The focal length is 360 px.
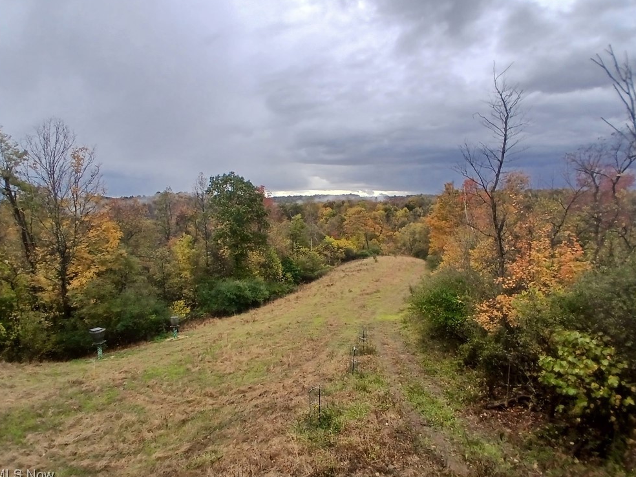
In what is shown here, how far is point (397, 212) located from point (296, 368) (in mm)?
59691

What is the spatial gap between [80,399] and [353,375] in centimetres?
834

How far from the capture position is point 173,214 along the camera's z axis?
40.9m

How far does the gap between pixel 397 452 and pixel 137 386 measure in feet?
28.4

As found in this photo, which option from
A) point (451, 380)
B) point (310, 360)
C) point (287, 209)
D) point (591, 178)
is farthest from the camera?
point (287, 209)

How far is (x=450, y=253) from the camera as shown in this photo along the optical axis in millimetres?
23568

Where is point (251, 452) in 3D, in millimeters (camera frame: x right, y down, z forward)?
(-1464, 4752, 8026)

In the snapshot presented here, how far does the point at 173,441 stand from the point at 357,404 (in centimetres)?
476

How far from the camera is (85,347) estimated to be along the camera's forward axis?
17317 mm

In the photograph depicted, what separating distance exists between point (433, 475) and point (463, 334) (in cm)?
768

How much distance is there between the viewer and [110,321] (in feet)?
59.8

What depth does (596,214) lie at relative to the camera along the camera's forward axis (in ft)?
60.8

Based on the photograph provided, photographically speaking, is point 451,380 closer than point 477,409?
No

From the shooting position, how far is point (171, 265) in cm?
2548

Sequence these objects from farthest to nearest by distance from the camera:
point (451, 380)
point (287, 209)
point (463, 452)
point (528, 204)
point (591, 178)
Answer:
point (287, 209) → point (528, 204) → point (591, 178) → point (451, 380) → point (463, 452)

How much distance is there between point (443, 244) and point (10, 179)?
1111 inches

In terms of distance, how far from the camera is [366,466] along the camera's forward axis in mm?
7265

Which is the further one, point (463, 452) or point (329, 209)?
point (329, 209)

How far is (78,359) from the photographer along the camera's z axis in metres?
16.6

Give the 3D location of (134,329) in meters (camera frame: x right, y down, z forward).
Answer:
(-9.57, 4.79, 19.04)

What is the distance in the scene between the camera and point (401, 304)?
24.4m

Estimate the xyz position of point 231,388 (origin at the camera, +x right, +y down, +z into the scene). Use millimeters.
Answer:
(-2816, 4884, 11780)
